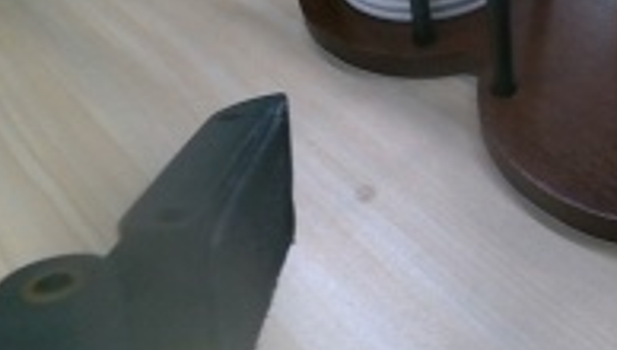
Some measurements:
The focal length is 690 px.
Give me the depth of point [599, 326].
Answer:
16.1 cm
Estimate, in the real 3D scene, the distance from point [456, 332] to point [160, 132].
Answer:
12.7 cm
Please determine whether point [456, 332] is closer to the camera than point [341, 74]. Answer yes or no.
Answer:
yes
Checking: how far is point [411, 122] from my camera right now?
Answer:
22.1 cm
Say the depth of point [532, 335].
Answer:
16.5 cm
